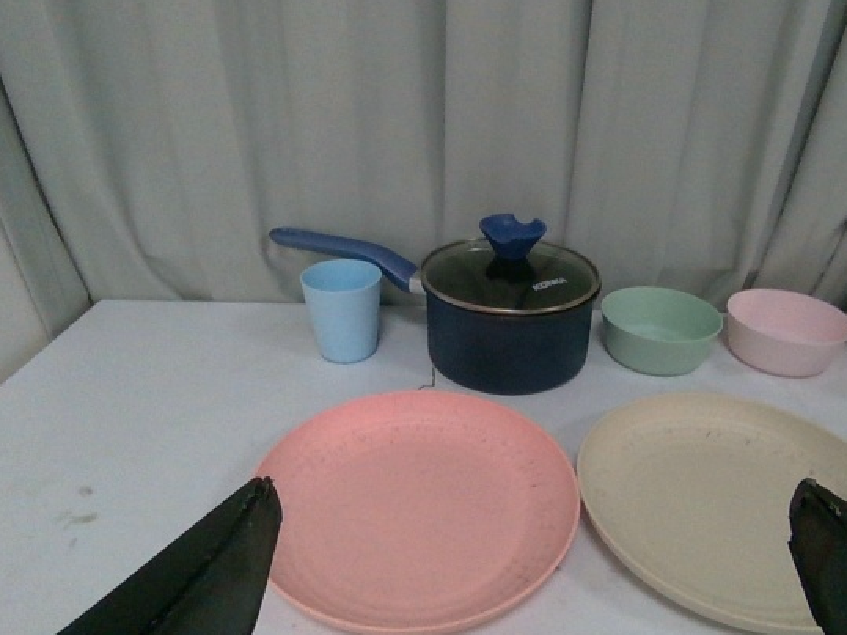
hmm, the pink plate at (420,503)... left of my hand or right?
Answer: left
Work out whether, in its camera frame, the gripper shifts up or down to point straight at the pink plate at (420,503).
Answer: down
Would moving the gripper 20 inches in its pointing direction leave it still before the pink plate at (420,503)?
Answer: No
